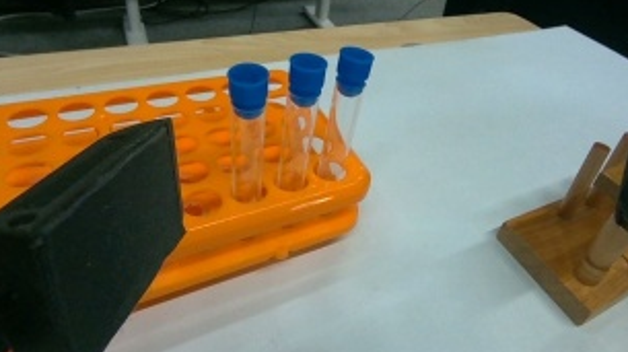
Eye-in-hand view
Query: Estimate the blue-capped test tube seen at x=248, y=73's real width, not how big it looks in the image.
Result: The real-world width of the blue-capped test tube seen at x=248, y=73 is close to 1.4 cm.
